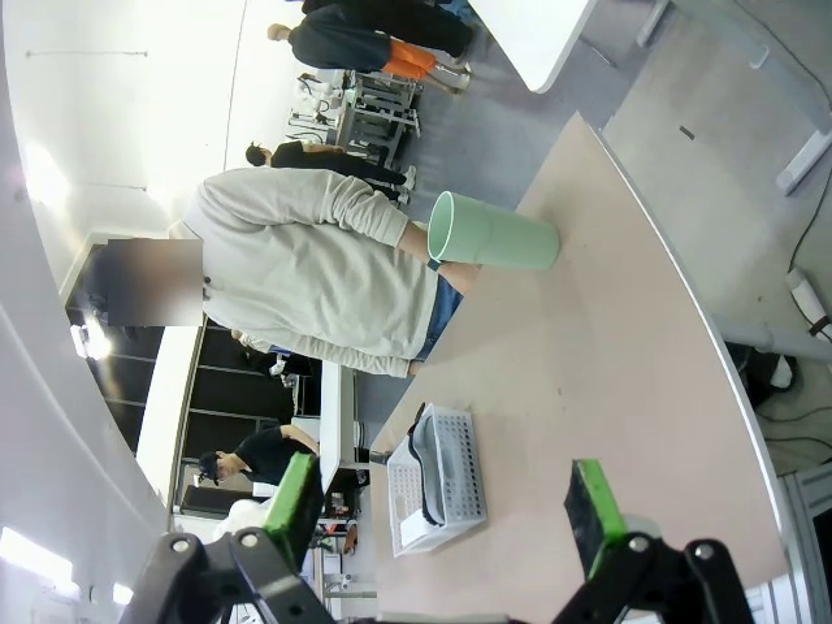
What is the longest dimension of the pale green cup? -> 17.0 centimeters
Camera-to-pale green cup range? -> 54.6 centimeters
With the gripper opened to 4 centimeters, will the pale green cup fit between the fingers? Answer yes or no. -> no
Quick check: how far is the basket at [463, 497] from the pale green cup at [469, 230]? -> 40.2 centimeters
